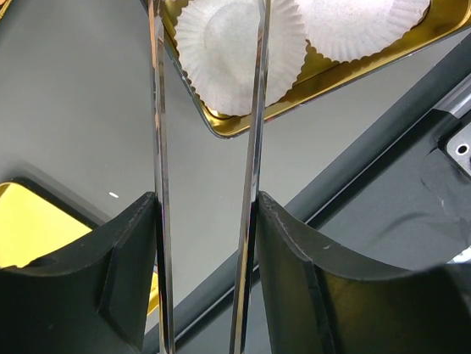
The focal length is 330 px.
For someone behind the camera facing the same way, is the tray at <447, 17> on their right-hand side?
yes

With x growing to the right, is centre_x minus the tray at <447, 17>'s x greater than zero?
no

